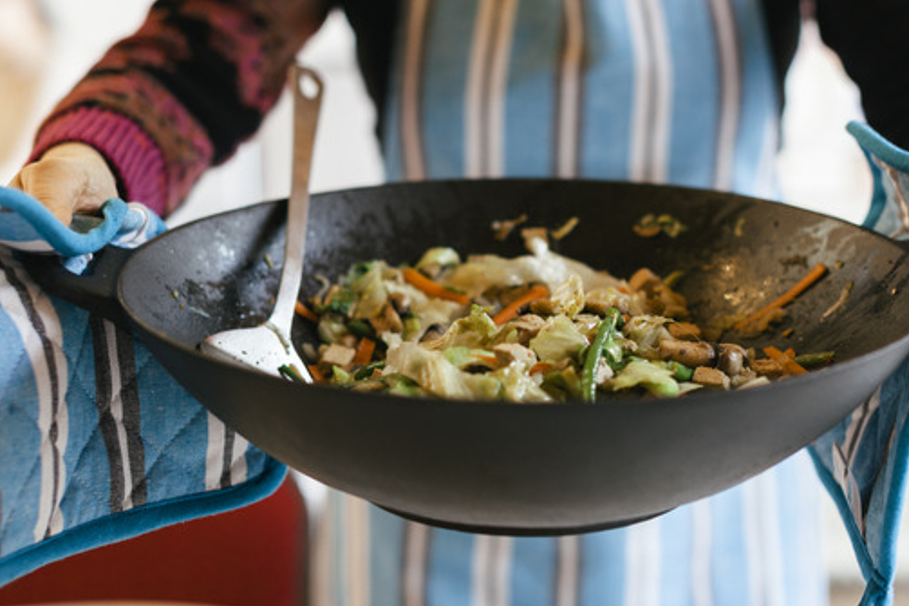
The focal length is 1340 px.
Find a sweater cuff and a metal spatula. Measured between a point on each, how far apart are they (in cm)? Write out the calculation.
Sweater cuff: pixel (114, 149), depth ≈ 75.6 cm
Metal spatula: pixel (295, 232), depth ≈ 72.1 cm
Gap across the image ≈ 11.7 cm
Depth gap = 75.6 - 72.1 = 3.5 cm
Straight-line distance = √(gap across the image² + depth gap²) = √(11.7² + 3.5²) = 12.2 cm
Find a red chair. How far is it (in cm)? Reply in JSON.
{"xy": [107, 572], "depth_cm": 118.5}
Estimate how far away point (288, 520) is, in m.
1.187
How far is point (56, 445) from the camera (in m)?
0.647
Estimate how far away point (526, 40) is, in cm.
106.4
